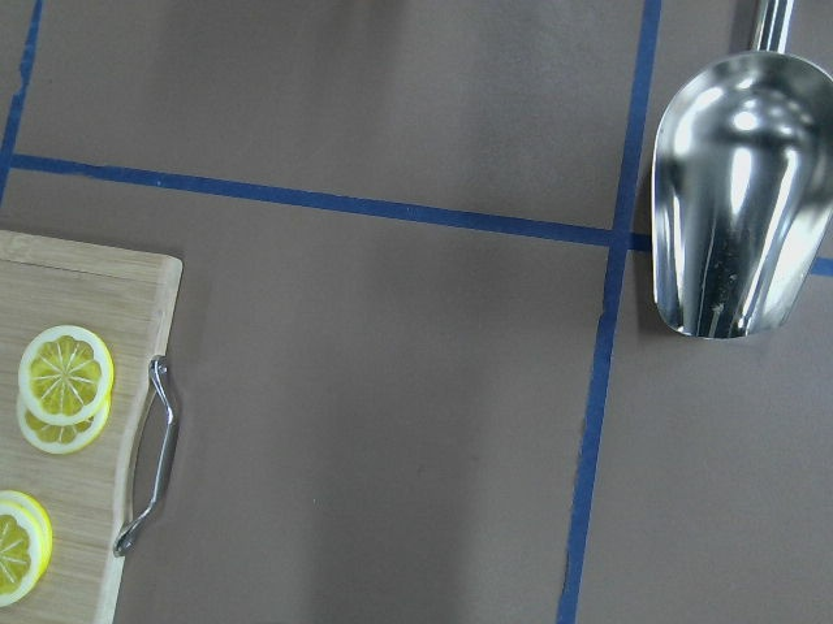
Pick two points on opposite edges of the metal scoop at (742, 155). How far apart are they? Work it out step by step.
Actual span ≈ 14.2 cm
Edges: (742, 53), (742, 336)
Span in pixels = 336 - 53 = 283 px
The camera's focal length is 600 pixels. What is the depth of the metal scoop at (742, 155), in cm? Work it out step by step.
Distance from the camera = focal length * actual span / span in pixels = 600 * 14.2 / 283 = 30.1 cm
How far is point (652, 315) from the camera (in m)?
0.34
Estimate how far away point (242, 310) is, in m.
0.36
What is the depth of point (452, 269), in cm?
35.2
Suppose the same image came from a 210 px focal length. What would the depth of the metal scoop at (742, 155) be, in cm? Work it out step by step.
Distance from the camera = focal length * actual span / span in pixels = 210 * 14.2 / 283 = 10.5 cm
